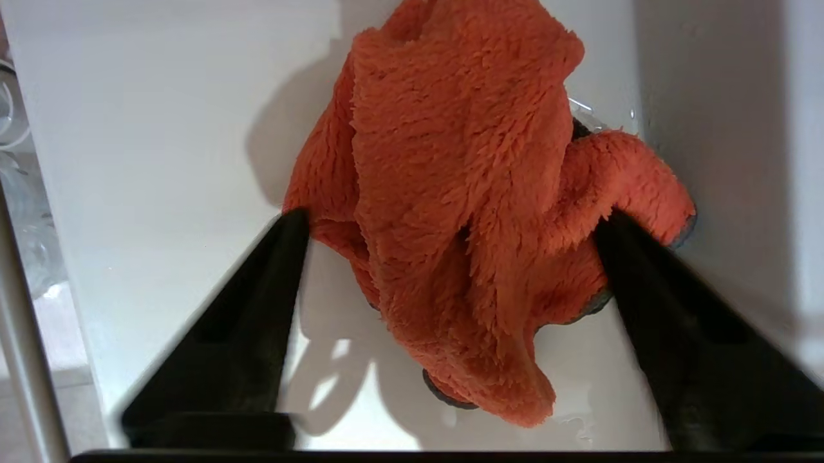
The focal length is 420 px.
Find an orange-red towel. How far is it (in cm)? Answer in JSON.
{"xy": [453, 193], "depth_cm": 10.0}
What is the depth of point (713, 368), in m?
0.078
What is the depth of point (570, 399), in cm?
17.7
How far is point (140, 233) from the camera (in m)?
0.164
